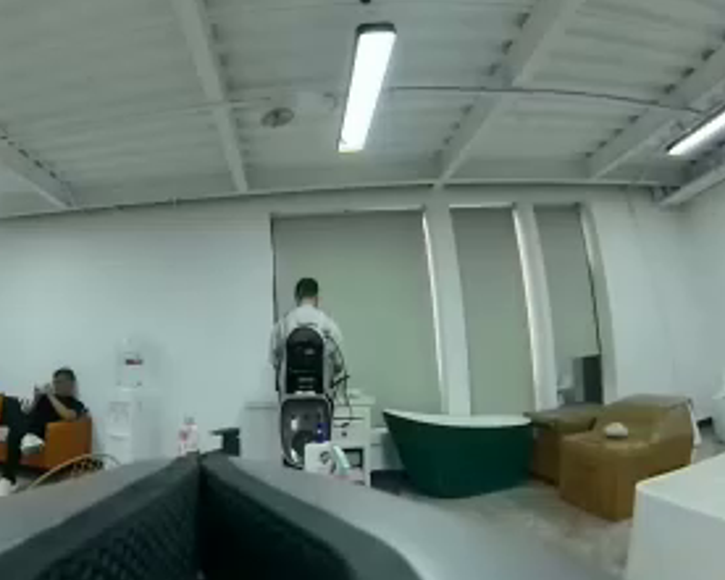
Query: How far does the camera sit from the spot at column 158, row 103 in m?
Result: roughly 2.3 m
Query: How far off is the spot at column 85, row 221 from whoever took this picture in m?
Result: roughly 3.4 m
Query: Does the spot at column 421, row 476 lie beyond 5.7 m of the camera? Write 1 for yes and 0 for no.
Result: 0
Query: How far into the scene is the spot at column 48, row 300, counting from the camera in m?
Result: roughly 3.2 m
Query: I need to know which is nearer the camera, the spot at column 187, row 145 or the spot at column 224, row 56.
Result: the spot at column 224, row 56
